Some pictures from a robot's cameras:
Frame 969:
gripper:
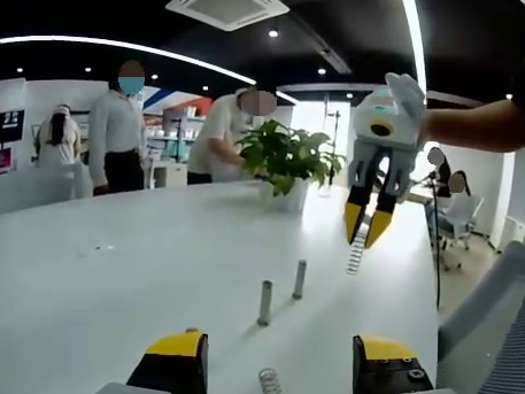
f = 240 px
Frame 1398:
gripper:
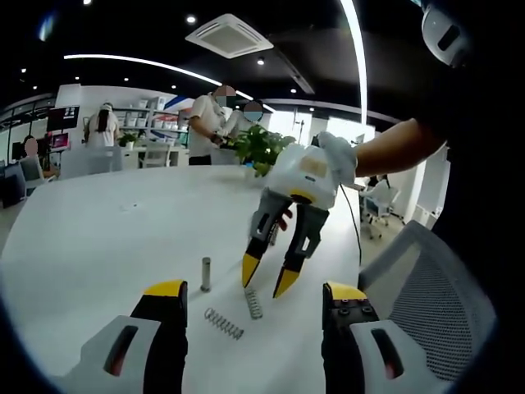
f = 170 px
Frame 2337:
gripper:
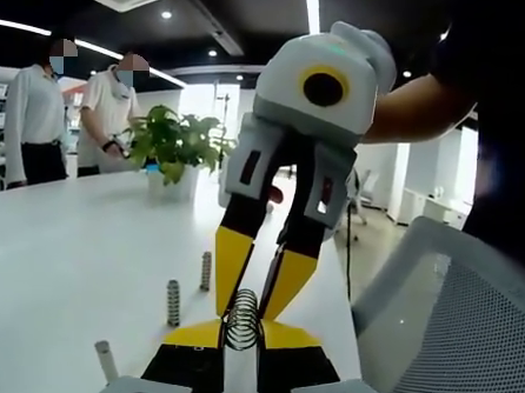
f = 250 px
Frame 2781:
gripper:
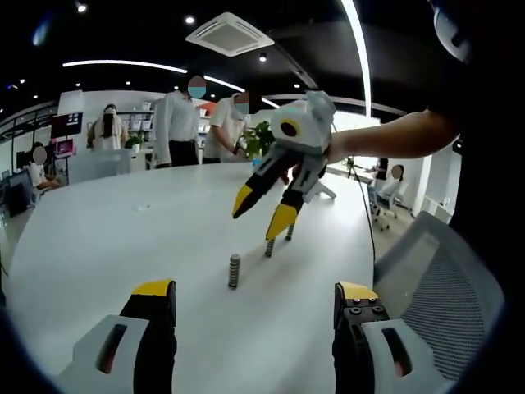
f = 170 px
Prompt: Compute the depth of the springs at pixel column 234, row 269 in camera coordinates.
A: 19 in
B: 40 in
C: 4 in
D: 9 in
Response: D

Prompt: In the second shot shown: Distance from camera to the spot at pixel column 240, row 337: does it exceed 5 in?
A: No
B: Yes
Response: B

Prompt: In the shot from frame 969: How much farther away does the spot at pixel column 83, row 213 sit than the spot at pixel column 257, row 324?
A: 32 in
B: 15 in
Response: B

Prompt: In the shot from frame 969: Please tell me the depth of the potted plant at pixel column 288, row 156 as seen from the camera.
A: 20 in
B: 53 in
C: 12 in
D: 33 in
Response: D

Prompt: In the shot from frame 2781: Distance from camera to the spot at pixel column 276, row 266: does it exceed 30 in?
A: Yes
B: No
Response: B

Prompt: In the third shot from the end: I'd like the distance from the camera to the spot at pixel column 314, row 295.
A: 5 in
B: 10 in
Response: B

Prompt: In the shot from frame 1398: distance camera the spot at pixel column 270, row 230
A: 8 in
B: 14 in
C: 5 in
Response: A

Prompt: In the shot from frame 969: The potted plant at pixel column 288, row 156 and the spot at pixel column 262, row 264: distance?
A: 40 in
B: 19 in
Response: B

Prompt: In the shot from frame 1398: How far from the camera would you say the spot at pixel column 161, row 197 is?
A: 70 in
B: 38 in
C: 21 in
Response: C

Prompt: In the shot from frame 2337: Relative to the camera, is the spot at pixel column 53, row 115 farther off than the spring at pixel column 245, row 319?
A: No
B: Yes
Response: B

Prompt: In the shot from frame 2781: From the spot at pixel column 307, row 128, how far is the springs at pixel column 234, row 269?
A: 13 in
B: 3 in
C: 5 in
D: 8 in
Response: D

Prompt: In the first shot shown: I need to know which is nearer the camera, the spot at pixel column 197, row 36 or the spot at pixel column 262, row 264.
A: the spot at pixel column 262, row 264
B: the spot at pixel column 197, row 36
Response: A

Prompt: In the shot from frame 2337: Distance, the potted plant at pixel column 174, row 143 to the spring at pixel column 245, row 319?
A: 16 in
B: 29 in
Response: B

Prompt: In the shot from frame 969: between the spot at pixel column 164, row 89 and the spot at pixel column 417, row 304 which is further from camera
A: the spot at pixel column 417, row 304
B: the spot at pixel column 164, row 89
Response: B

